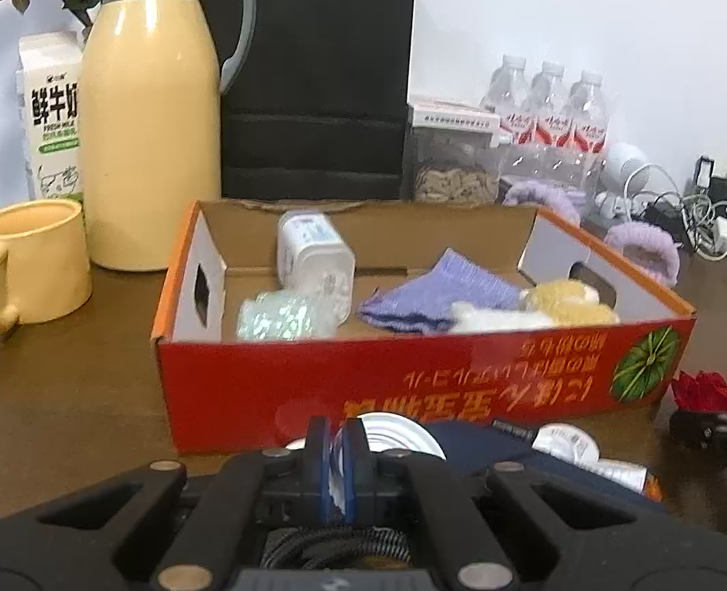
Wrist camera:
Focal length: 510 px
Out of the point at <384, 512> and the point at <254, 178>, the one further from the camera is the point at <254, 178>.
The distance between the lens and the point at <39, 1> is 51.4 cm.
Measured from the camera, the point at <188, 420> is 23.5 cm away.
